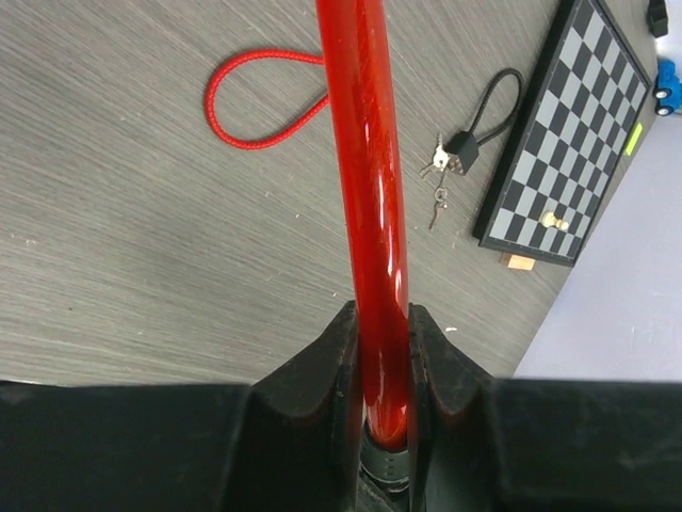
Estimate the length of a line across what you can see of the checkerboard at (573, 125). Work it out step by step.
Physical size ≈ 30.9 cm
Edges: (523, 255), (613, 26)
Apparent size = √((613 − 523)² + (255 − 26)²) = 246 px
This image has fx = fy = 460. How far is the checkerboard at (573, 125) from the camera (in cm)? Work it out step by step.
Distance from the camera = focal length × physical size ÷ apparent size = 460 × 30.9 ÷ 246 = 57.8 cm
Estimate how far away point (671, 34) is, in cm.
73.6
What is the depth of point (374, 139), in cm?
10.2
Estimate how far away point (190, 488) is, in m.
0.030
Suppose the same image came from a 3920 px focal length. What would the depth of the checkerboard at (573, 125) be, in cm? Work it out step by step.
Distance from the camera = focal length × physical size ÷ apparent size = 3920 × 30.9 ÷ 246 = 492.4 cm
